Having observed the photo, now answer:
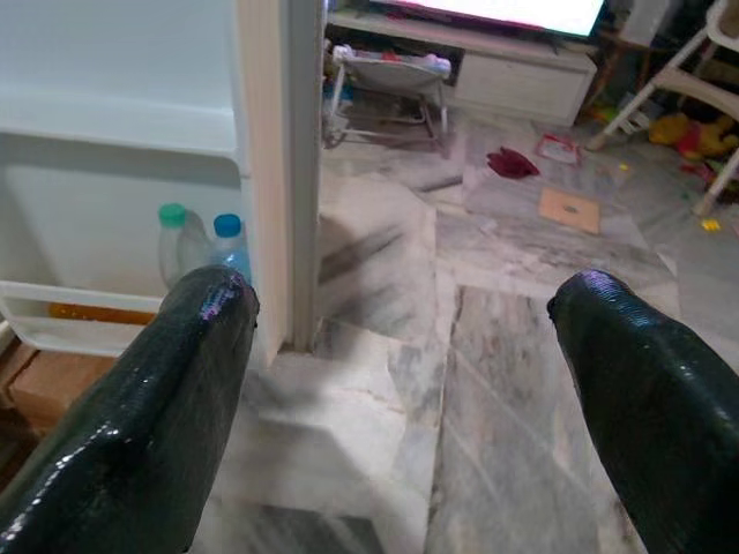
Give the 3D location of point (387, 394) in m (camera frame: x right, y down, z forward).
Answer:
(0.037, 0.262, 1.005)

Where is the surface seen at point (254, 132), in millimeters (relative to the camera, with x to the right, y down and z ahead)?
(-120, -145, 486)

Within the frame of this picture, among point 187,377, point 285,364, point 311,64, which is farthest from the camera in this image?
point 285,364

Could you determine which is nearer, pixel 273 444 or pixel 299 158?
pixel 299 158

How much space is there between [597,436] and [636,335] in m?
0.022

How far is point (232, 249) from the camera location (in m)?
0.589

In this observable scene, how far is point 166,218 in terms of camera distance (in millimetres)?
535

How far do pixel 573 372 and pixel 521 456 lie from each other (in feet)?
3.128

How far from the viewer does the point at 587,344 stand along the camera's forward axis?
90 millimetres

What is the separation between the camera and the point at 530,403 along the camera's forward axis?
1.034m

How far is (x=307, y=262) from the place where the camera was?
31.20 inches

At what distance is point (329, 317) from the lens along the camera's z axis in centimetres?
114.5

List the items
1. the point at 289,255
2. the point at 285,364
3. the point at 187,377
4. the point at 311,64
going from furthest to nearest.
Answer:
the point at 285,364, the point at 289,255, the point at 311,64, the point at 187,377

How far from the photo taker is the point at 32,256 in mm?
607

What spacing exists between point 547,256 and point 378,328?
0.632 m

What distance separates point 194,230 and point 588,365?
0.551 m

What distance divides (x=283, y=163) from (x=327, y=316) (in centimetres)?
60.6

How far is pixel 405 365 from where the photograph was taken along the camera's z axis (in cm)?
106.7

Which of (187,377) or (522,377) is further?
(522,377)

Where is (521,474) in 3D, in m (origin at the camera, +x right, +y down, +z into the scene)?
(0.295, 0.397, 0.914)

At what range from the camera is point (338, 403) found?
976 mm

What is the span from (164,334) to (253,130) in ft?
1.471

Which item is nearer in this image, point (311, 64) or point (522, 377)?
point (311, 64)
